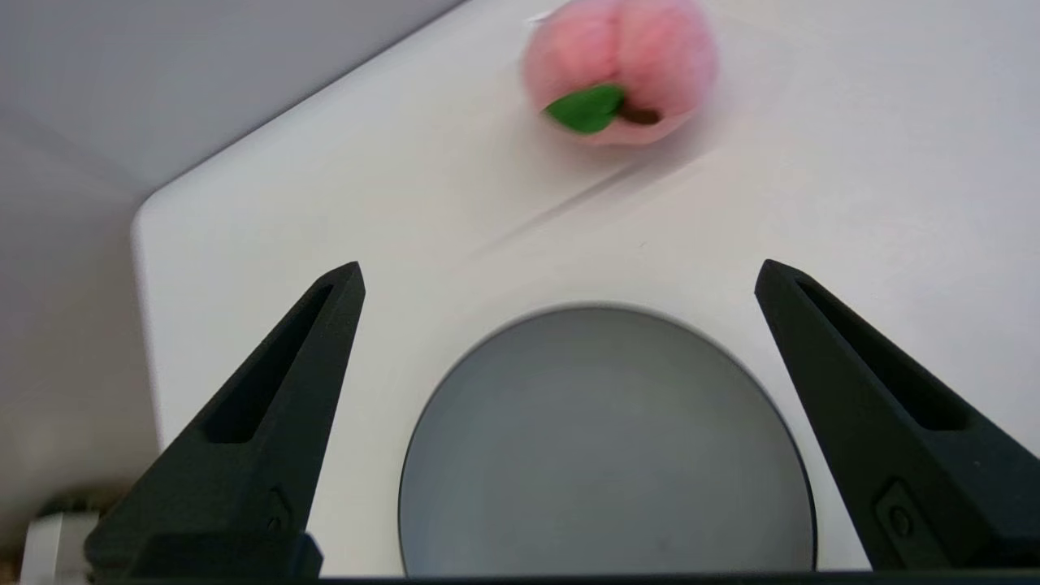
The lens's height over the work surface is three hundred twenty-two millimetres.
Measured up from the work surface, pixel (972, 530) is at two hundred forty-two millimetres.
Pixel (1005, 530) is two hundred forty-three millimetres above the work surface.
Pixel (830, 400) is two hundred eighteen millimetres above the work surface.
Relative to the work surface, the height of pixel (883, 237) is zero millimetres.
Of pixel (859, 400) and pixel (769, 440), pixel (769, 440) is lower.
